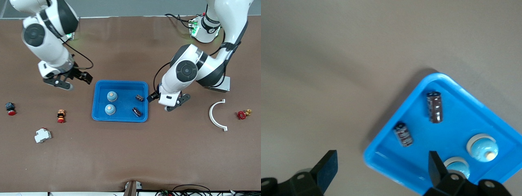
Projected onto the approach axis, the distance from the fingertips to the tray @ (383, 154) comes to 212 mm.
